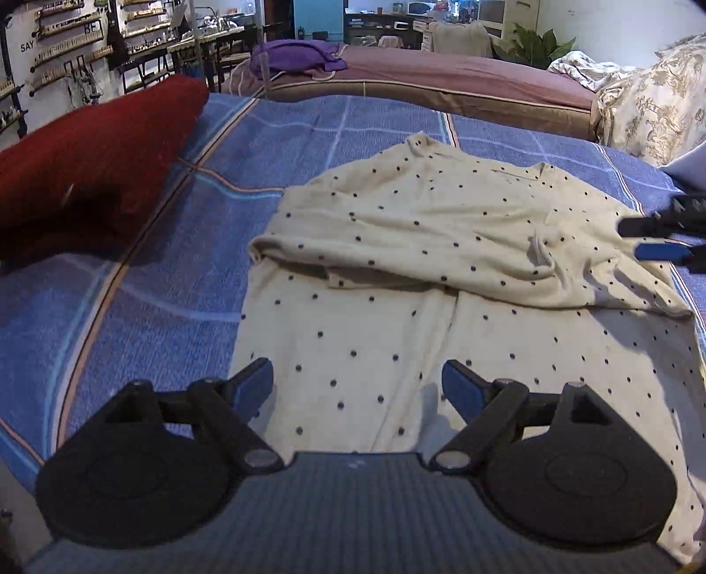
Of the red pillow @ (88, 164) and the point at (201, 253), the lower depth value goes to the red pillow @ (88, 164).
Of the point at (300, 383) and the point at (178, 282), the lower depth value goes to the point at (300, 383).
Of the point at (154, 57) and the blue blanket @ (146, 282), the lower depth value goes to the blue blanket @ (146, 282).
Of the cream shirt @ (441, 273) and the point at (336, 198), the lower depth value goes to the cream shirt @ (441, 273).
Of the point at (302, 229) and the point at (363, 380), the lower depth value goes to the point at (363, 380).
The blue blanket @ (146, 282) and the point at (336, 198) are 17.8 centimetres apart.
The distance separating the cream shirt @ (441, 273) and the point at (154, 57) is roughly 412.6 centimetres.
